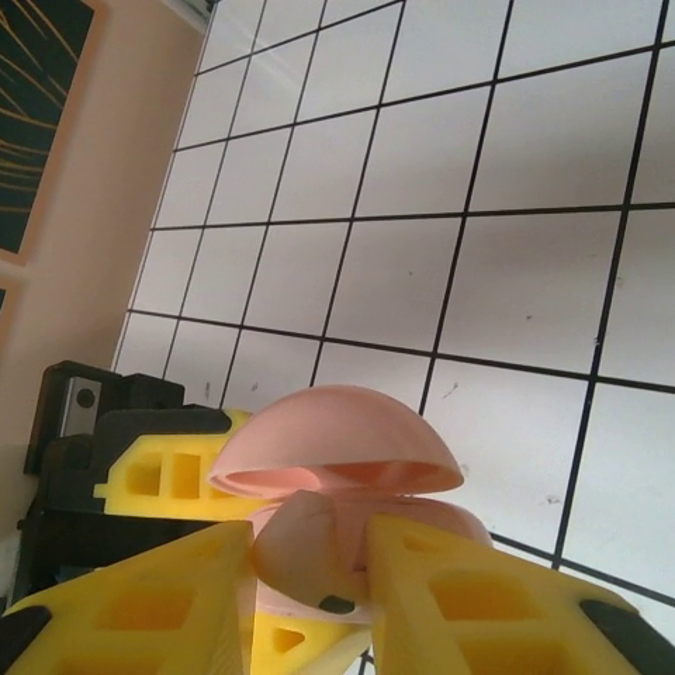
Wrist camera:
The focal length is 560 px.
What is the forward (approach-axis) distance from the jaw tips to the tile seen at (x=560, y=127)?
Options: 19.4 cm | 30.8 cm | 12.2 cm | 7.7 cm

30.8 cm

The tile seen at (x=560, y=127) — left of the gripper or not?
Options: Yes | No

No

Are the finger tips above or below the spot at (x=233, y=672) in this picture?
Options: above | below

above

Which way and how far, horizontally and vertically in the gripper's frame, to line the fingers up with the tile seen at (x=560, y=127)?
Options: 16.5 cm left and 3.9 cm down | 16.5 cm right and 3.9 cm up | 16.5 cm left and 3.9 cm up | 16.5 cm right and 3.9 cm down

16.5 cm right and 3.9 cm up

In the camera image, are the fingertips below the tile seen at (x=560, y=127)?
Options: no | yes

yes

